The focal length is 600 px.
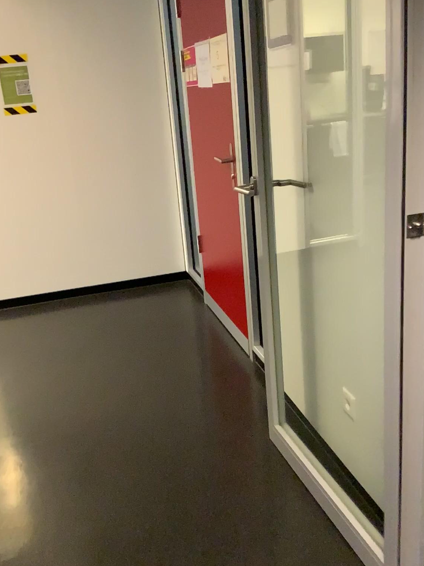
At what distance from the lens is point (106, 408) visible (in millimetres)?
2803

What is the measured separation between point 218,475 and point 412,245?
1.30 m

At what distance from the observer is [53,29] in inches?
153

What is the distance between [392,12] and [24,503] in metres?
1.95

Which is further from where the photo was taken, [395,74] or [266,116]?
[266,116]

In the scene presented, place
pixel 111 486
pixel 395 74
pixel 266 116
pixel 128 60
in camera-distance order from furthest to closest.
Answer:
1. pixel 128 60
2. pixel 111 486
3. pixel 266 116
4. pixel 395 74

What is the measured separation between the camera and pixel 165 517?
80.5 inches

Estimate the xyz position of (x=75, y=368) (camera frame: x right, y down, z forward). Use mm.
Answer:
(-744, 468, 3241)

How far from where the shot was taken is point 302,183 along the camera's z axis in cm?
216

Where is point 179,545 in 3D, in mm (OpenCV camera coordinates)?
(-105, 837, 1914)

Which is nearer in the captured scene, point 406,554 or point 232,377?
point 406,554

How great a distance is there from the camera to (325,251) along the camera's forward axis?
2.04 metres

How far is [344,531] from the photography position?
1862mm

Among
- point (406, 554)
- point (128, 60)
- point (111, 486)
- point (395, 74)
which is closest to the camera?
point (395, 74)

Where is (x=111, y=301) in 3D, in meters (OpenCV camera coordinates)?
(-0.72, 0.13, 4.26)

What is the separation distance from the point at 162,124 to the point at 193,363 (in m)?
1.92

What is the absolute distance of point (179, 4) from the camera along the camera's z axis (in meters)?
3.30

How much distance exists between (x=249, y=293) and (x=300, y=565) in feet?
4.66

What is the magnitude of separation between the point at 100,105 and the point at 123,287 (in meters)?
1.32

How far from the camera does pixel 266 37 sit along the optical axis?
2.11m

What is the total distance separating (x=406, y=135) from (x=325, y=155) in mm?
637

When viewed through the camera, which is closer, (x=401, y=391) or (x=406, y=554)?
(x=401, y=391)

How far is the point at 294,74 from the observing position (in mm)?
2037
